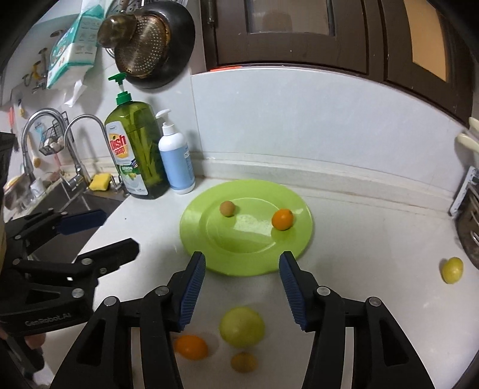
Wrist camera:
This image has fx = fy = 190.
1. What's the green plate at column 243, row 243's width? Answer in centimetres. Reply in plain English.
Side to side, the width of the green plate at column 243, row 243 is about 21.6 cm.
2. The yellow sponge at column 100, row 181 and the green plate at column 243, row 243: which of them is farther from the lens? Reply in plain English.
Ranking the yellow sponge at column 100, row 181 and the green plate at column 243, row 243 by depth, the farther comes out as the yellow sponge.
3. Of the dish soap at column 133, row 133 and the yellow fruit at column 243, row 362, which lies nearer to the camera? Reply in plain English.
Of the dish soap at column 133, row 133 and the yellow fruit at column 243, row 362, the lower depth value goes to the yellow fruit.
